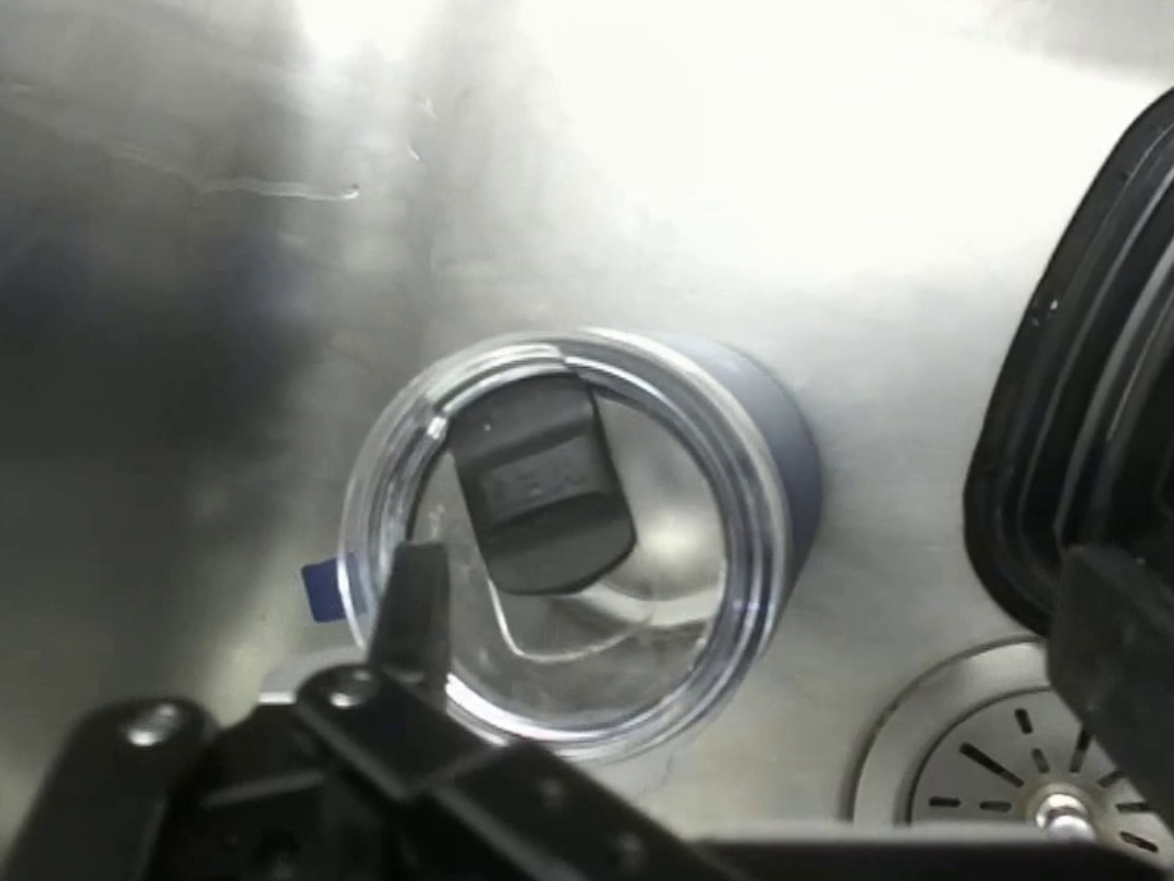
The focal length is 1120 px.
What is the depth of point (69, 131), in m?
0.269
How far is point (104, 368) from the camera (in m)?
0.307
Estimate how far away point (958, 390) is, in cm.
30.4
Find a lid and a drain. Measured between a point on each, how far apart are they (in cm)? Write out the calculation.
Lid: at (561, 460), depth ≈ 23.2 cm
Drain: at (987, 756), depth ≈ 31.1 cm
Difference across the image ≈ 14.6 cm
Depth difference = 31.1 - 23.2 = 7.9 cm
Total distance = √(difference across the image² + depth difference²) = √(14.6² + 7.9²) = 16.6 cm
